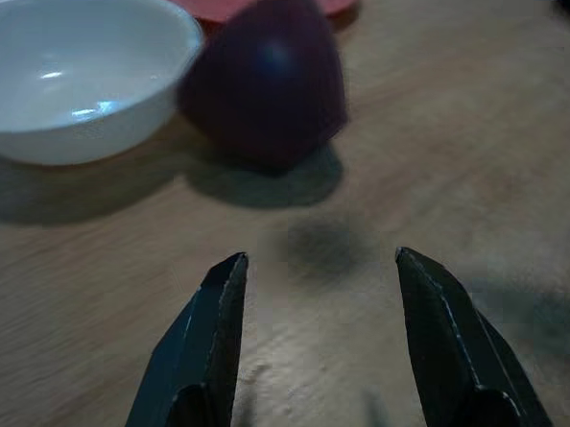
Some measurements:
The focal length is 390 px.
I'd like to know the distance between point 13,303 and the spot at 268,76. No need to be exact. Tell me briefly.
Straight line: 15 centimeters.
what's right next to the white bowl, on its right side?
a dark purple object with a pointed, rounded shape is right next to the bowl.
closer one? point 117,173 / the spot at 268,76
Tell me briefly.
Looks like the spot at 268,76.
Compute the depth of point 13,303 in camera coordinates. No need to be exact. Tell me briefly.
Roughly 17 centimeters from the viewpoint.
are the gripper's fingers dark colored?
yes, both gripper fingers are dark.
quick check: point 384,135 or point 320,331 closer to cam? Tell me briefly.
Closer: point 320,331
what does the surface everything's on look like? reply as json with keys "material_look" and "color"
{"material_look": "wood grain", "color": "light brown"}
